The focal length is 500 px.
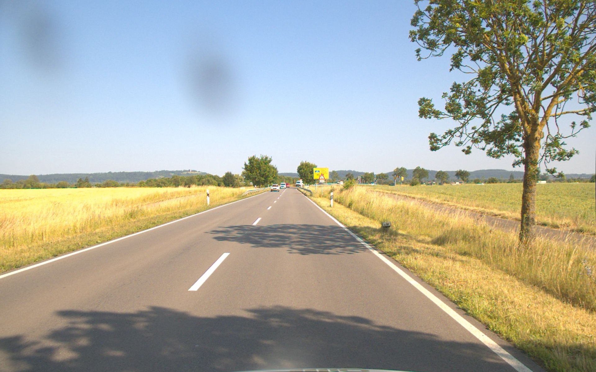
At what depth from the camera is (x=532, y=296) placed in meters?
7.40

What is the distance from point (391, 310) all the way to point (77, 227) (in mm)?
13449

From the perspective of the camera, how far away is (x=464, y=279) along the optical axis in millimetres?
8072

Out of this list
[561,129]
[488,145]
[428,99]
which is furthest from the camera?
[488,145]

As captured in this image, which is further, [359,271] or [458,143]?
[458,143]

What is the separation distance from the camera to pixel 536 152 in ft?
36.5

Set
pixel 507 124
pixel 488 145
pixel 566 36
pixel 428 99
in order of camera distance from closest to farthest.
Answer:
1. pixel 566 36
2. pixel 428 99
3. pixel 507 124
4. pixel 488 145

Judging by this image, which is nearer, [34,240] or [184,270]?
[184,270]

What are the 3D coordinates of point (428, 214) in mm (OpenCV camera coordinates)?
(5211, 1257, 20863)

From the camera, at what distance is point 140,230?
16.6 m

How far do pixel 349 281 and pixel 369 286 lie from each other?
1.35ft

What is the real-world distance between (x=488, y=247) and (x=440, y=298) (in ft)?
16.9

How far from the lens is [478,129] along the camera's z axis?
12957 mm

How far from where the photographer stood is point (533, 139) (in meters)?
11.0

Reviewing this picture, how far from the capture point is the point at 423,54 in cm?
1063

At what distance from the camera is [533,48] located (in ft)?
28.5

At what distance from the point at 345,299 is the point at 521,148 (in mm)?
8361

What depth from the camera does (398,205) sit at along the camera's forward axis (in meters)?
24.7

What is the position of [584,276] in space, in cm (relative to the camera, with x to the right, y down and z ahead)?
(433, 137, 772)

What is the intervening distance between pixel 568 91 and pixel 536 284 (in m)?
3.49

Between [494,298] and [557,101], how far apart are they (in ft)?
20.4

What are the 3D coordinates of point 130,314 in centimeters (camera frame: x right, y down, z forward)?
(-204, 149, 593)

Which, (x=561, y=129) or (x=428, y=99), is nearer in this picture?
(x=561, y=129)
